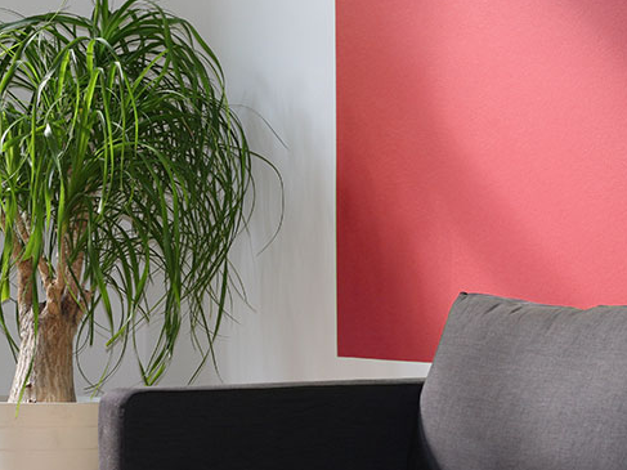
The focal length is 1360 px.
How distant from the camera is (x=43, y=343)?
137 inches

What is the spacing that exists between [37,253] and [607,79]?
56.2 inches

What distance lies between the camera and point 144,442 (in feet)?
8.58

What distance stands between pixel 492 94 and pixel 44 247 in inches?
52.4

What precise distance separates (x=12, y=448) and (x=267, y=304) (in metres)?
0.91

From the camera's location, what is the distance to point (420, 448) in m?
2.72

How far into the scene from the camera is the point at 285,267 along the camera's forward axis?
388 centimetres

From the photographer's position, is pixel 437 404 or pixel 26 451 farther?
pixel 26 451

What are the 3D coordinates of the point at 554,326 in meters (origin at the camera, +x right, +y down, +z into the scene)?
(0.45, 0.17, 2.54)

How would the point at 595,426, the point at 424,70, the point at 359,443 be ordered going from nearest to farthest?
the point at 595,426
the point at 359,443
the point at 424,70

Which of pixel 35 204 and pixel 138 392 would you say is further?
pixel 35 204

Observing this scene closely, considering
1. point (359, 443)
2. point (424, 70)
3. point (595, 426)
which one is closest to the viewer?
point (595, 426)

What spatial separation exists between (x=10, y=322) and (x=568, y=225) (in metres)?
2.10

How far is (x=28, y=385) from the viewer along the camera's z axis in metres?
3.49

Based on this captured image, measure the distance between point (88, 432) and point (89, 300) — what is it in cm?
34

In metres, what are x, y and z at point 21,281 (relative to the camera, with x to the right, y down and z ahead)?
(-0.76, 0.12, 3.53)

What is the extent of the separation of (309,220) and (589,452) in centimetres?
157

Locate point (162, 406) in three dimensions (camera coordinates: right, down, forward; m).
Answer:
(-0.29, 0.33, 2.65)

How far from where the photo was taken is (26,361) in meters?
3.50

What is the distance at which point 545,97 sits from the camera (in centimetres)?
299

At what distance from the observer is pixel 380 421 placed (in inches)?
111

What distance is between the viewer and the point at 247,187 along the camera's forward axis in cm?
400

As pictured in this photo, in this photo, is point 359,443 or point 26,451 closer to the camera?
point 359,443
